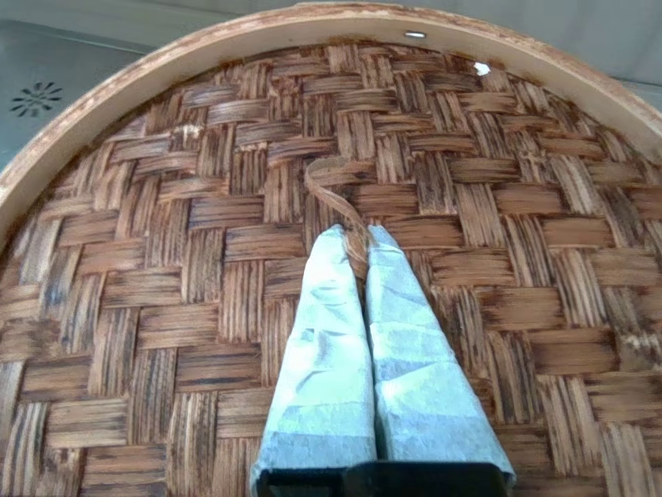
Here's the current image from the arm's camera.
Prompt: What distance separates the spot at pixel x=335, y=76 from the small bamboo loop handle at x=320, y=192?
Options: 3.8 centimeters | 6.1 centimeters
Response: 6.1 centimeters

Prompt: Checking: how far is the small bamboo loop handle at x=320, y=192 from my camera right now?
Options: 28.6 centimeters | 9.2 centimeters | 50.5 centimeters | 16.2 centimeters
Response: 16.2 centimeters

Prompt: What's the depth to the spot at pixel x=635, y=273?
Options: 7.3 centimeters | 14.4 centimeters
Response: 14.4 centimeters

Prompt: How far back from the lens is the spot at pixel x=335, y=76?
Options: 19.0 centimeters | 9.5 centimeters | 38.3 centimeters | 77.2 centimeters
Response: 19.0 centimeters

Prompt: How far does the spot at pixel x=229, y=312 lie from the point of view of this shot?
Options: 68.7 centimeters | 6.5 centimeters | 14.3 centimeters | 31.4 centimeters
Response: 14.3 centimeters

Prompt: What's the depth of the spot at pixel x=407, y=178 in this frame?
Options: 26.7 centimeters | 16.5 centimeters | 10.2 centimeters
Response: 16.5 centimeters

